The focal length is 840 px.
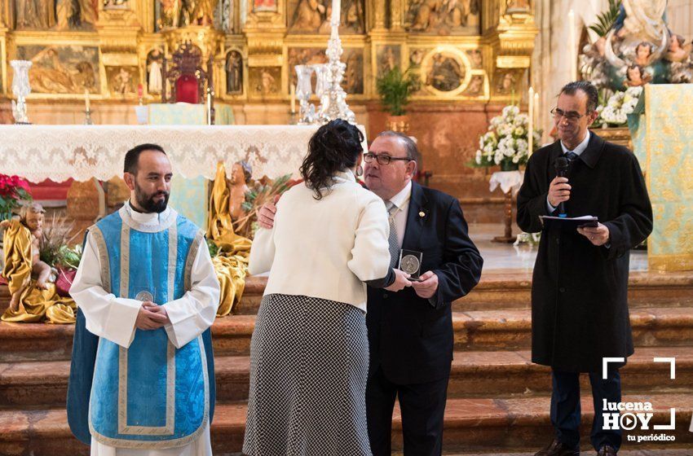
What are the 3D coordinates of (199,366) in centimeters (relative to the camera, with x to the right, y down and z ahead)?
(-59, 55, 335)

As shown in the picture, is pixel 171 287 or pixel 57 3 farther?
pixel 57 3

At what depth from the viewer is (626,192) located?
12.4 feet

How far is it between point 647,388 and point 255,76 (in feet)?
24.4

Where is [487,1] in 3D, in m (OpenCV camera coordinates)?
(1.89, -3.04, 11.24)

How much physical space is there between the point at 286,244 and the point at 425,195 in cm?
73

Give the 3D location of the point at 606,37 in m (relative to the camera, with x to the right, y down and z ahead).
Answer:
(2.36, -1.72, 7.61)

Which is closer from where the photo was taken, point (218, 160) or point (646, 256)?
point (218, 160)

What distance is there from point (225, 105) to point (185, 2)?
1361 mm

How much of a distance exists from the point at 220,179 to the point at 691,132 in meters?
3.48

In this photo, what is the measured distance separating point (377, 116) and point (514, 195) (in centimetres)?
296

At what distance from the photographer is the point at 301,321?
281cm

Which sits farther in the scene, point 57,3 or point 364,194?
point 57,3

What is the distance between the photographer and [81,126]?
5.82 meters

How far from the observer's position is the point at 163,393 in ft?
10.6

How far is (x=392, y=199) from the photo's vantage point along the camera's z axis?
3.28m

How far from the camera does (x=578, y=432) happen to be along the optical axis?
3.88 meters

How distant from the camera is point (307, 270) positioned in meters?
2.81

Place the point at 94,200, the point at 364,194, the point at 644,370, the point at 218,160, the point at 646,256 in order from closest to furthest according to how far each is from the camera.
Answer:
the point at 364,194 → the point at 644,370 → the point at 218,160 → the point at 646,256 → the point at 94,200

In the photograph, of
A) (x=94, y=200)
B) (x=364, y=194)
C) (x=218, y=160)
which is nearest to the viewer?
(x=364, y=194)

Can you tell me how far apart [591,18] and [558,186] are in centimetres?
824

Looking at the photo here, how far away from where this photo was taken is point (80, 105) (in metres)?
10.8

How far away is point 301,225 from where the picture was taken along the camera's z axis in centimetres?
283
